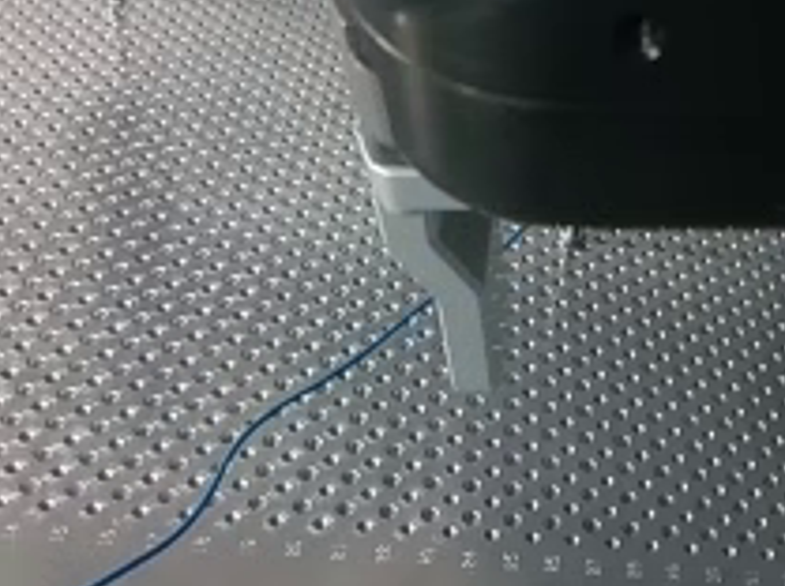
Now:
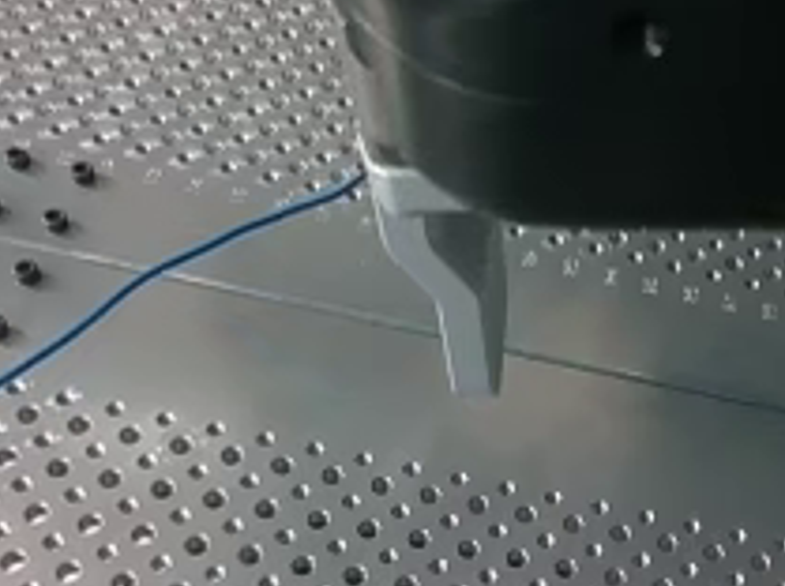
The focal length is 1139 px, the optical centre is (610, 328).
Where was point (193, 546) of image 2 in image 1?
out of view
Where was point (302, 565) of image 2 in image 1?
out of view
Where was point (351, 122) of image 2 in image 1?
[185, 435]
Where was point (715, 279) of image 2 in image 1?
[577, 544]
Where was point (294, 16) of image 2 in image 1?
[117, 334]
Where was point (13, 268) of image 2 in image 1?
out of view
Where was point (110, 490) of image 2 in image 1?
out of view
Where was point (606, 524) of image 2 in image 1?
out of view
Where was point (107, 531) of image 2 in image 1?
out of view
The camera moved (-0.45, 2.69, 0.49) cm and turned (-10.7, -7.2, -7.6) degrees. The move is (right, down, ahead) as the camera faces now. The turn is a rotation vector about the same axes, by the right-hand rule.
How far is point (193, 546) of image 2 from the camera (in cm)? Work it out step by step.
Same point in image 1: out of view, so can't triangulate
Estimated depth ≈ 43.7 cm
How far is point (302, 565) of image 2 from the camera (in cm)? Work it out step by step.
Same point in image 1: out of view, so can't triangulate
Estimated depth ≈ 44.2 cm
